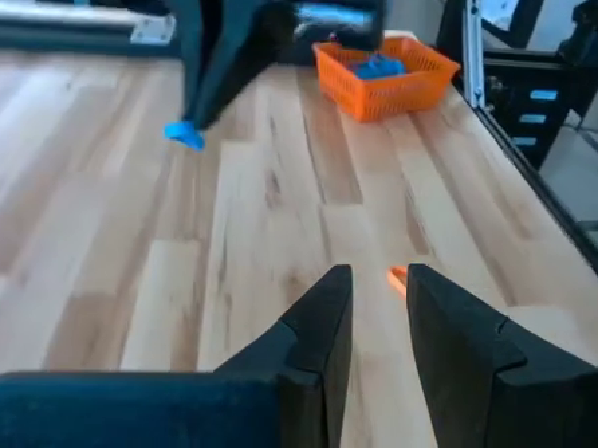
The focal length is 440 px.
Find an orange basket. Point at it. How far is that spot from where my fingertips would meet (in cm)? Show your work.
Where the fingertips would meet: at (385, 286), depth ≈ 11.0 cm
Orange basket: at (373, 99), depth ≈ 49.3 cm
Forward = object depth - fingertip depth = 49.3 - 11.0 = 38.3 cm
Right of the fingertips ≈ 2.2 cm
Down from the fingertips ≈ -14.4 cm
Total distance = √(forward² + right² + down²) = √(38.3² + 2.2² + (-14.4)²) = 41.0 cm
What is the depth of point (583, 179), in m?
2.056
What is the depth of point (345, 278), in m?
0.096
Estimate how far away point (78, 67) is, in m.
0.534
